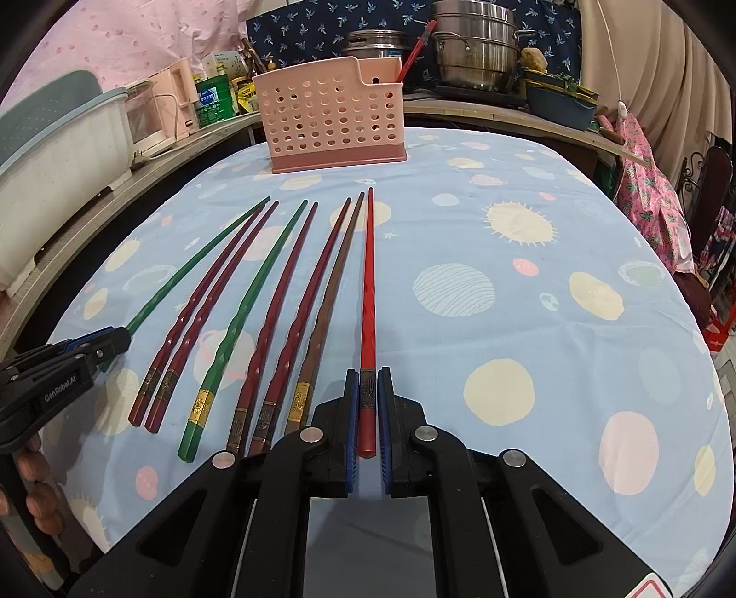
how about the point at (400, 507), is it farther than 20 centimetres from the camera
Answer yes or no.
No
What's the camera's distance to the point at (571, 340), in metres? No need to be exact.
0.13 metres
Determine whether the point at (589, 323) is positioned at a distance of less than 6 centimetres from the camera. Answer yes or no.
No
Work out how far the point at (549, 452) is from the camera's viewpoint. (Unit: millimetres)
94 millimetres
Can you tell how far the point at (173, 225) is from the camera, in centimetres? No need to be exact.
28 centimetres
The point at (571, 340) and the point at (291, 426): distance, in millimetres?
151 millimetres
